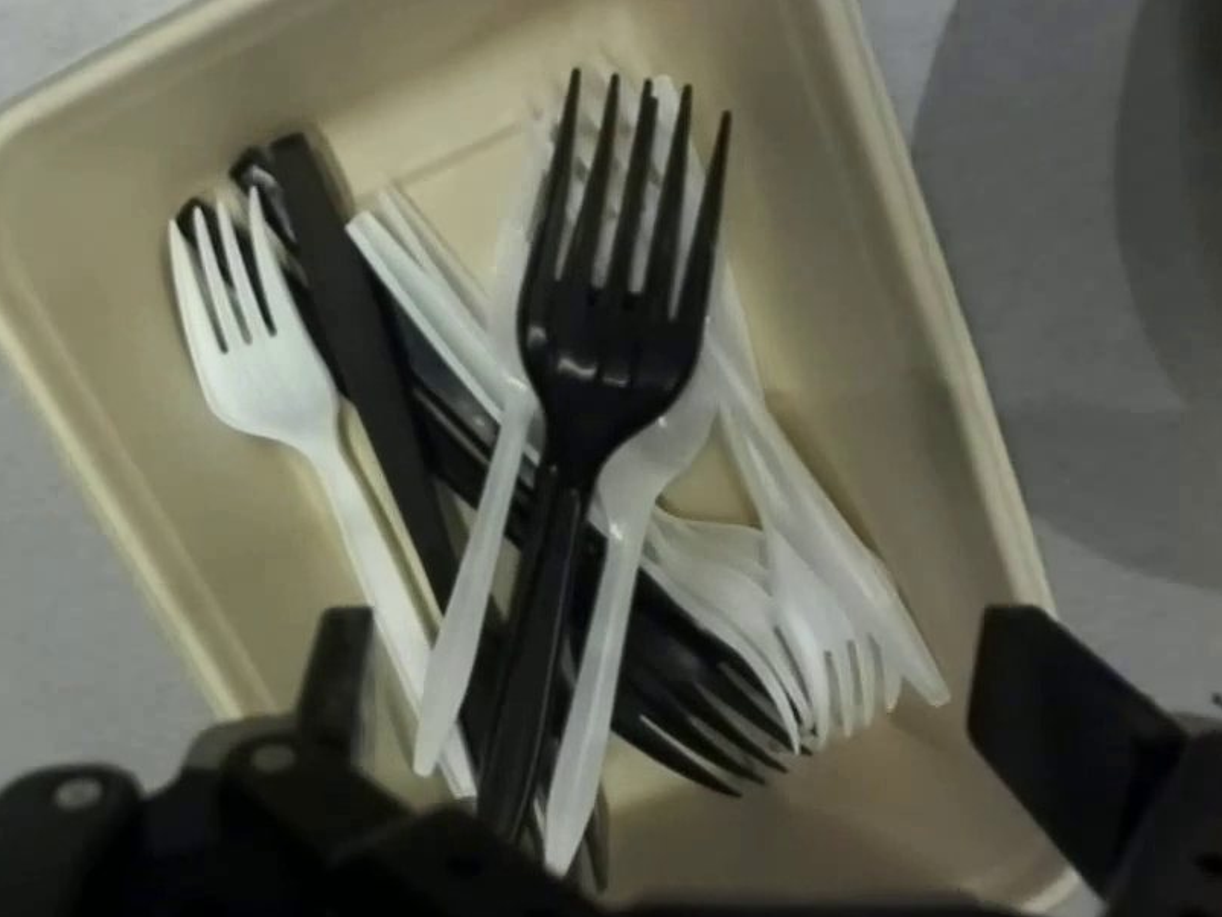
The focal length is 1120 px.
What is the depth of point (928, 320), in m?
0.18
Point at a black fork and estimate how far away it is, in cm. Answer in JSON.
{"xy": [607, 335], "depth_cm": 20.3}
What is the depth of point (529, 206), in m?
0.22
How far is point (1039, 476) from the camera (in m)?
0.24
